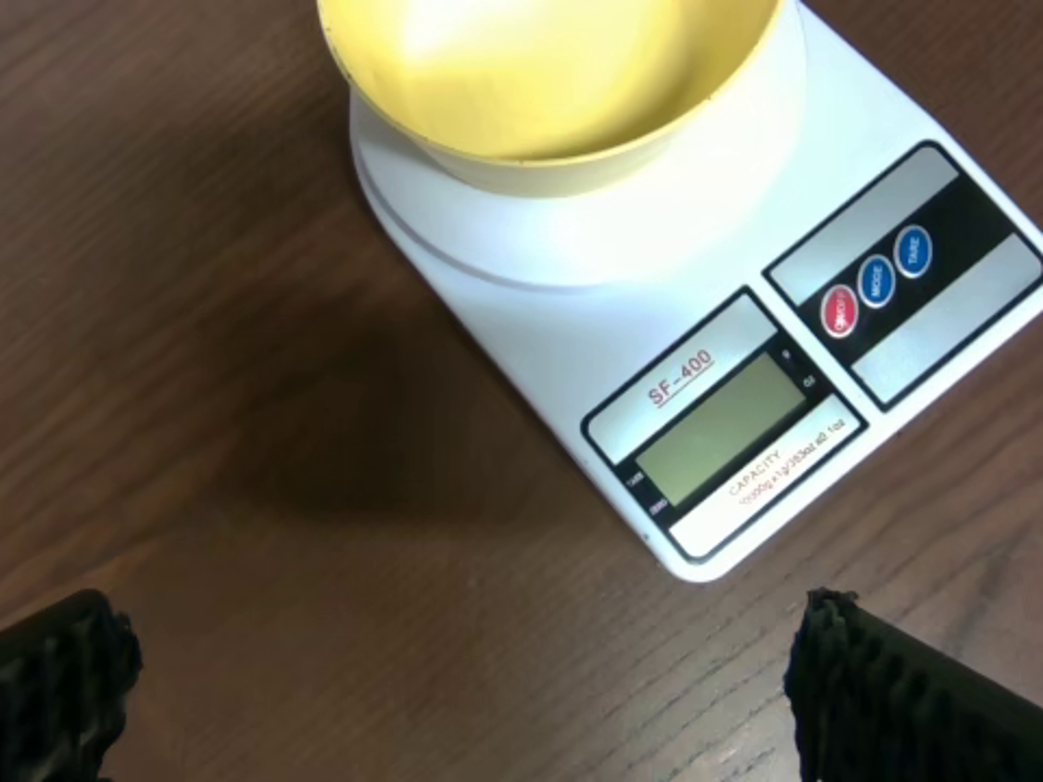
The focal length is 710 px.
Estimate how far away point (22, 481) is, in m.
0.260
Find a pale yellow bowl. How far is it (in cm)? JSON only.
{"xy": [542, 90], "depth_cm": 21.5}
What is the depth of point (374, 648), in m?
0.231
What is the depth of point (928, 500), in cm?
21.6
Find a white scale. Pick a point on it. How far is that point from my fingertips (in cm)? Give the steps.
Where the fingertips would meet: at (461, 639), depth ≈ 9.5 cm
White scale: at (735, 307), depth ≈ 21.3 cm
Ahead = object depth - fingertip depth = 21.3 - 9.5 = 11.8 cm
Right of the fingertips ≈ 8.2 cm
Down from the fingertips ≈ -5.9 cm
Total distance = sqrt(ahead^2 + right^2 + down^2) = sqrt(11.8^2 + 8.2^2 + (-5.9)^2) = 15.5 cm
